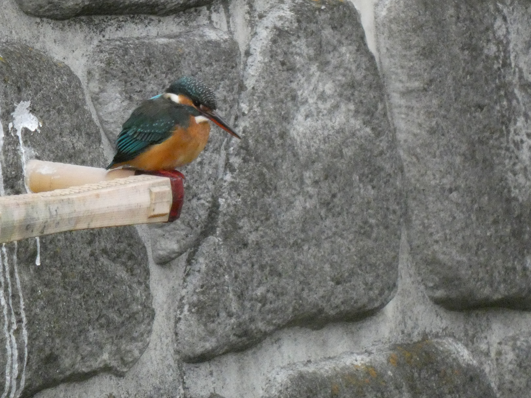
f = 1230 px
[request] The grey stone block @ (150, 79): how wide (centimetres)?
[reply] The grey stone block @ (150, 79) is approximately 12.1 cm in width.
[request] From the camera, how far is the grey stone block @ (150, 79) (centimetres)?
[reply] The picture puts the grey stone block @ (150, 79) at a depth of 106.4 cm.
